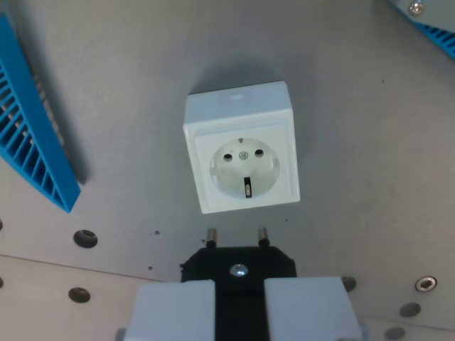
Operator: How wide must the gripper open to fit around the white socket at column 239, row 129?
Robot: approx. 59 millimetres
